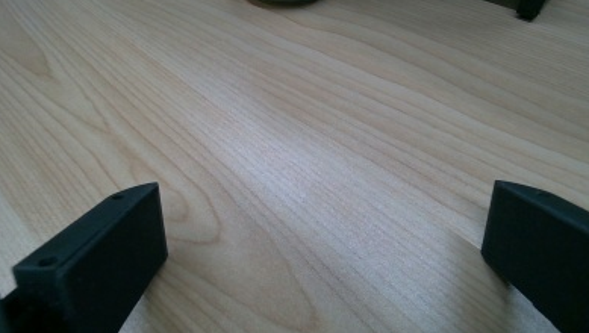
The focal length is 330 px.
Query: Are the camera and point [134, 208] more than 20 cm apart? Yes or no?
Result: No
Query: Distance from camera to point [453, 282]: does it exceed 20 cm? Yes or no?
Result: No
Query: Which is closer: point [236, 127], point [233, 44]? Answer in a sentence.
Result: I'd say point [236, 127].
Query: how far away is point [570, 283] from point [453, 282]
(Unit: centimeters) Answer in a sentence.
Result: It's about 4.7 cm.
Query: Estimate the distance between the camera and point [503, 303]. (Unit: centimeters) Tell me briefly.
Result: Estimated at 10.7 cm.
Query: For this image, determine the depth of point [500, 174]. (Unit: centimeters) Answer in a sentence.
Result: I'd estimate 13.9 cm.
